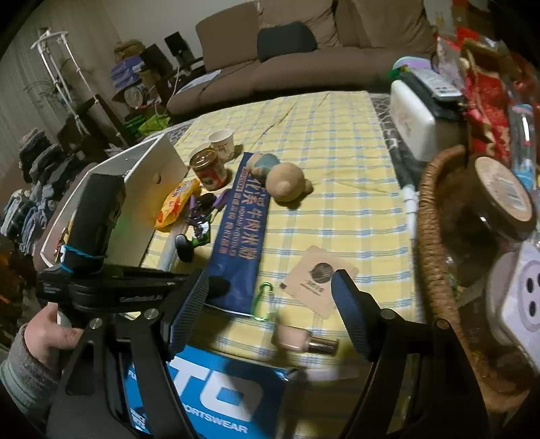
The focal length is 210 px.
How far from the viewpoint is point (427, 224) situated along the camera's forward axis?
0.14 metres

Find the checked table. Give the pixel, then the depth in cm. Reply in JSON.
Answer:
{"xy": [338, 142], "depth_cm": 33.1}

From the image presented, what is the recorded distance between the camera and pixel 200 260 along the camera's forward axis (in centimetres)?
26.0

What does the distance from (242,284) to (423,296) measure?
7.74 inches

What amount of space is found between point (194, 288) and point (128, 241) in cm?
25.6

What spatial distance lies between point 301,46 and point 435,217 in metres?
1.36

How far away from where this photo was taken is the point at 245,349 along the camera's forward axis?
7.18 inches

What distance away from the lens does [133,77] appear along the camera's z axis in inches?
51.36

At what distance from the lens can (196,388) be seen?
119 mm

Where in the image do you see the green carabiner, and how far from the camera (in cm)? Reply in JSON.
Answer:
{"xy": [265, 301], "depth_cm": 20.7}

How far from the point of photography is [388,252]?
0.20 metres

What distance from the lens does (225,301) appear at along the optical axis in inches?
8.42

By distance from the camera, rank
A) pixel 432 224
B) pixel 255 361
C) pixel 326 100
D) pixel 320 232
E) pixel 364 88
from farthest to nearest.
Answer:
pixel 364 88 → pixel 326 100 → pixel 320 232 → pixel 255 361 → pixel 432 224

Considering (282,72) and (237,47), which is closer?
(282,72)

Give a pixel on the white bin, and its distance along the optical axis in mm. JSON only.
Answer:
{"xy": [145, 203], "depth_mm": 299}

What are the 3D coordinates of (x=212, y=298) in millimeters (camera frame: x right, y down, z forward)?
(-62, 91, 218)

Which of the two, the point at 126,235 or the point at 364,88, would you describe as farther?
the point at 364,88

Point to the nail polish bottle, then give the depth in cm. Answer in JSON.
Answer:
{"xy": [304, 339], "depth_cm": 16.7}

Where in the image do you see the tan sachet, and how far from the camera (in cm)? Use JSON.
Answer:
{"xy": [319, 280], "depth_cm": 20.2}

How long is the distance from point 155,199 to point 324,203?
0.888ft

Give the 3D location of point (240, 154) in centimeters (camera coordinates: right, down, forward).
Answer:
(-5.2, -12.3, 38.9)

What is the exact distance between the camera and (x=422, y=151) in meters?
0.23
